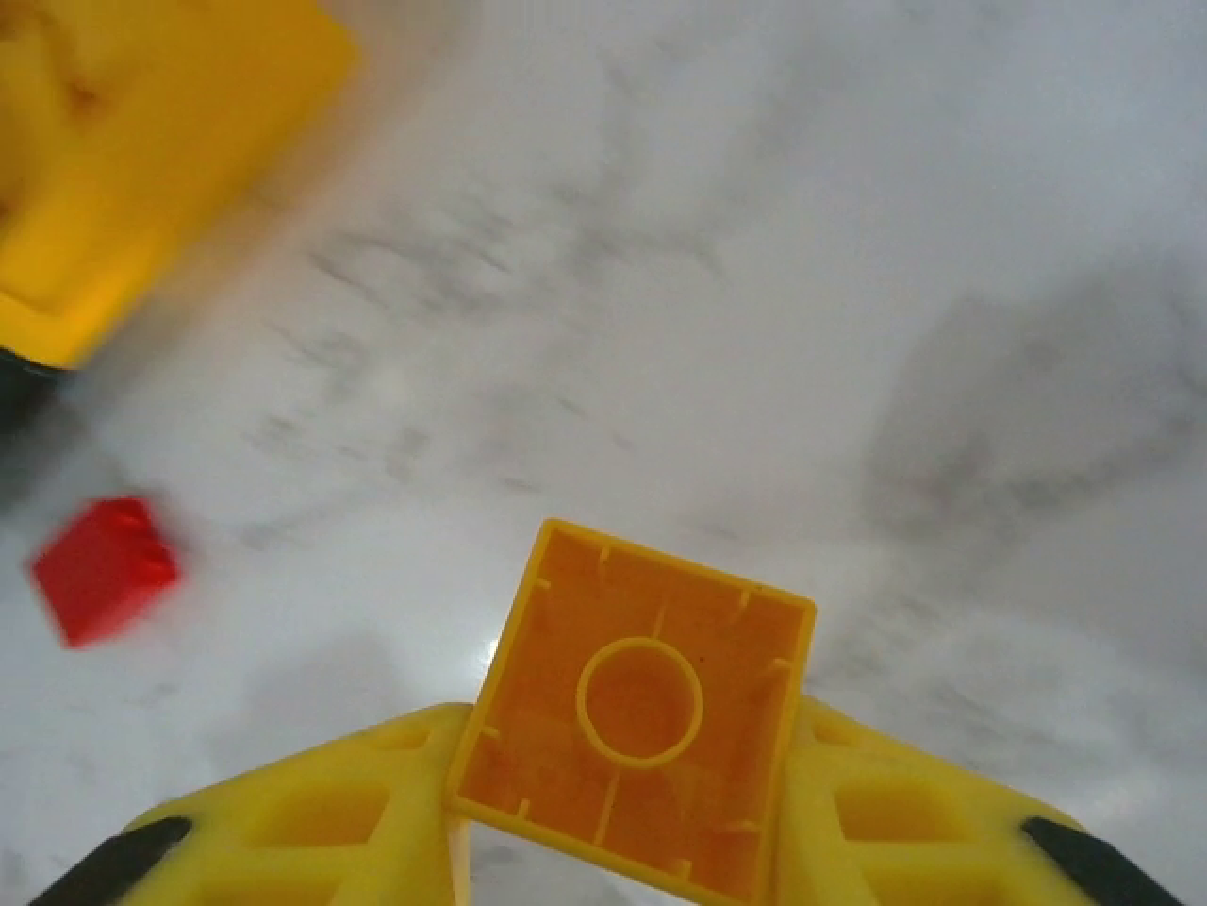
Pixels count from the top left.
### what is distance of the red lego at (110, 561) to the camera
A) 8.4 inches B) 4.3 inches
A) 8.4 inches

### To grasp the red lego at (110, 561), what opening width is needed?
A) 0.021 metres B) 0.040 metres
B) 0.040 metres

